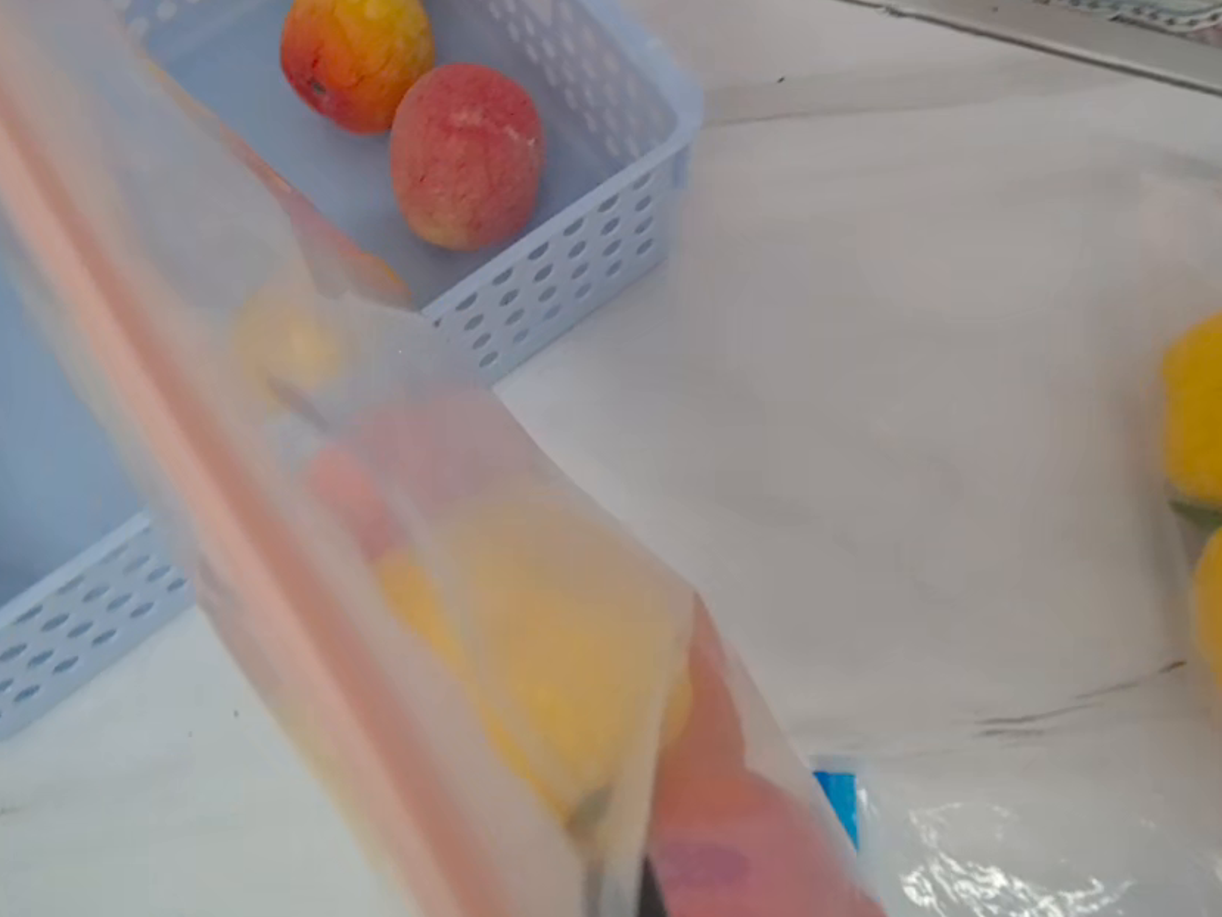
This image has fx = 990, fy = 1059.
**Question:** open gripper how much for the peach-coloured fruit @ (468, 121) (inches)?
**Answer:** 2.3

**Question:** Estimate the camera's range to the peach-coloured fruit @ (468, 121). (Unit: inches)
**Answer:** 14.8

